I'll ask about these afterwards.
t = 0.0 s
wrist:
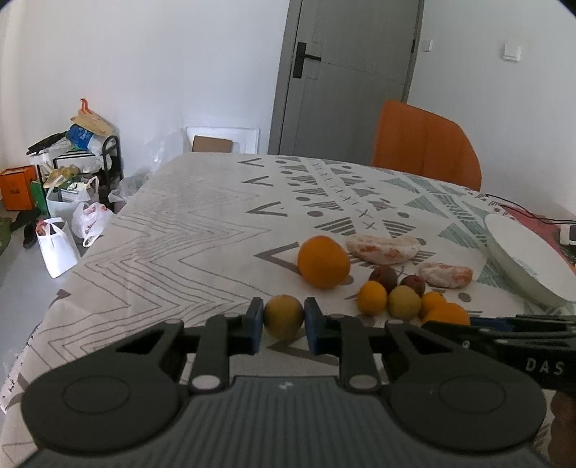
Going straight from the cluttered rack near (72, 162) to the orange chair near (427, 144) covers 186.9 cm.
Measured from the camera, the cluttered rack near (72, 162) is 122.6 cm away.
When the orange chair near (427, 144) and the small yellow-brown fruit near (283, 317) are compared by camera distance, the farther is the orange chair.
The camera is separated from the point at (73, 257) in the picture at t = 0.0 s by 101.8 cm.
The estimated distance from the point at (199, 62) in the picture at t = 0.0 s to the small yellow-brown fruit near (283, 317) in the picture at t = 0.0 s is 161.9 cm.
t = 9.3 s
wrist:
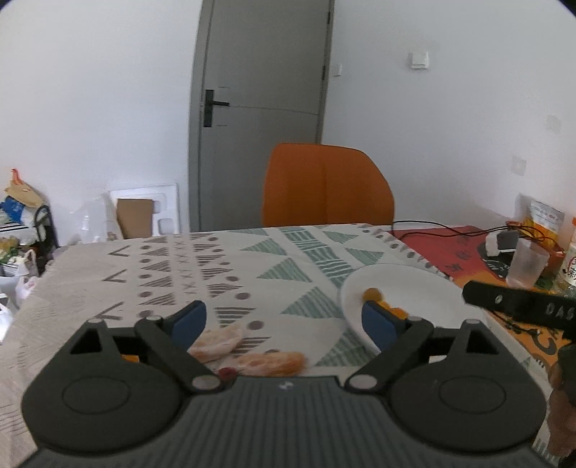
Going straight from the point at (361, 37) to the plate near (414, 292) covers 149.5 cm.
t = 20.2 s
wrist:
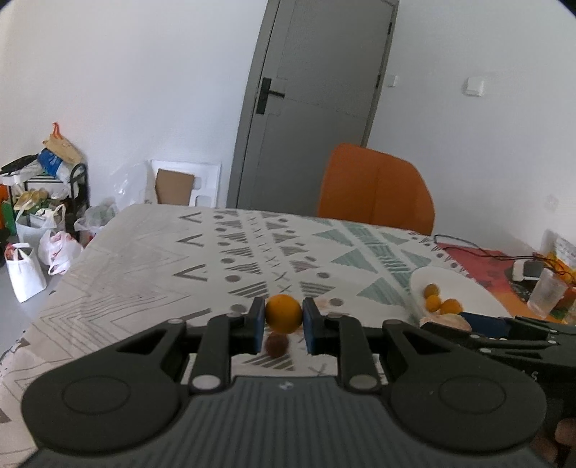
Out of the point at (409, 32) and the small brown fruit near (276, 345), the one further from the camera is the point at (409, 32).
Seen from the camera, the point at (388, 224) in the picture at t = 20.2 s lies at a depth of 88.5 cm.
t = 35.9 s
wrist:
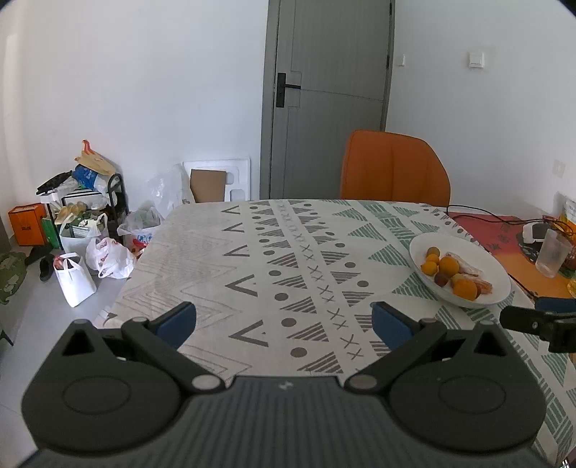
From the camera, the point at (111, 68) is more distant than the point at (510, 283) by 87.9 cm.
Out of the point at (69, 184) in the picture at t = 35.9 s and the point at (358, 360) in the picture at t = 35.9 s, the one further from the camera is the point at (69, 184) in the picture at t = 35.9 s.
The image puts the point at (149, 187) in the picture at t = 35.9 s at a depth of 153.7 cm.
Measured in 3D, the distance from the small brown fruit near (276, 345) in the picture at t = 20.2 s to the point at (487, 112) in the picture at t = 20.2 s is 121.9 cm.
